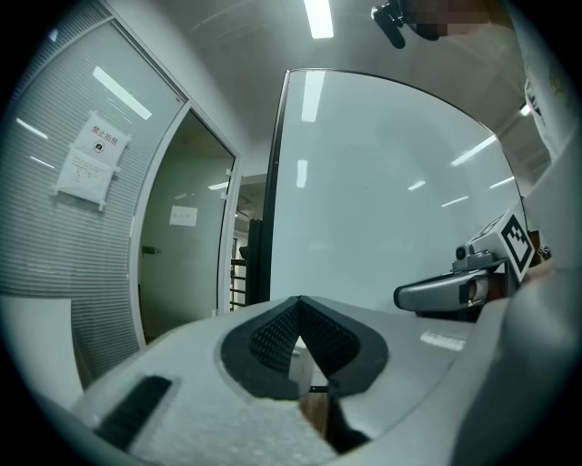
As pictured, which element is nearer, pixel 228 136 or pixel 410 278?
pixel 410 278

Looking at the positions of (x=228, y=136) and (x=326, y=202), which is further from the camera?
(x=228, y=136)

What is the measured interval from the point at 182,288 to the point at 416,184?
1.67m

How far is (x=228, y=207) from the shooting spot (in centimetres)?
153.8

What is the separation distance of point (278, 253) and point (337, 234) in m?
0.10

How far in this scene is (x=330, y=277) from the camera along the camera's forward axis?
0.21 m

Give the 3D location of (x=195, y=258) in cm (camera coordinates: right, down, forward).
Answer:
(-101.1, 26.4, 122.1)

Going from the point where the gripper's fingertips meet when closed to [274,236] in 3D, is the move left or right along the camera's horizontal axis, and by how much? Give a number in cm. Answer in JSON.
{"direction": "left", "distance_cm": 4.0}

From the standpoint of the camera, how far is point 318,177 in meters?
0.23

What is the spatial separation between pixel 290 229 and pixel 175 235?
4.327 ft

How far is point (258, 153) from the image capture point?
1.74m

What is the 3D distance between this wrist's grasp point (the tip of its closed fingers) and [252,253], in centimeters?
12.7

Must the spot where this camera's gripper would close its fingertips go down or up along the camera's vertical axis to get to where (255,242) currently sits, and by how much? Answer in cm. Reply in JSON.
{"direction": "up", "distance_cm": 3.7}

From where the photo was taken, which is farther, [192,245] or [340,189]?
[192,245]

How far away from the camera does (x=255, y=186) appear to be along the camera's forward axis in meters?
1.98

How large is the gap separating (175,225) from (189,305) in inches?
31.93

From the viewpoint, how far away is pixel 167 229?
921mm

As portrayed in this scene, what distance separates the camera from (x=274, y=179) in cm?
23.9

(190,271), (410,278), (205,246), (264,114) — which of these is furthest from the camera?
(264,114)

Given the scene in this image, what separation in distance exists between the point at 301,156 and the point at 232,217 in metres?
1.53

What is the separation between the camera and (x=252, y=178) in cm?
179.7

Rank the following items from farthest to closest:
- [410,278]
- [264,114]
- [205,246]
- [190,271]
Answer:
[264,114] > [205,246] > [190,271] > [410,278]

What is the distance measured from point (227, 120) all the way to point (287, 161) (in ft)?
5.77

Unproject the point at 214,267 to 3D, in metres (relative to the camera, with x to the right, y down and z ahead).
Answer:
(-0.917, 0.402, 1.432)

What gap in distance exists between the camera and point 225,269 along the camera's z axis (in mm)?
1439

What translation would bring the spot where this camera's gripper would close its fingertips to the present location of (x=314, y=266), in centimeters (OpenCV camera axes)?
(2.5, 0.0, 10.2)

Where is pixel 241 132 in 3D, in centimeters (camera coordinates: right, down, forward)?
(-69.7, -133.8, 153.3)
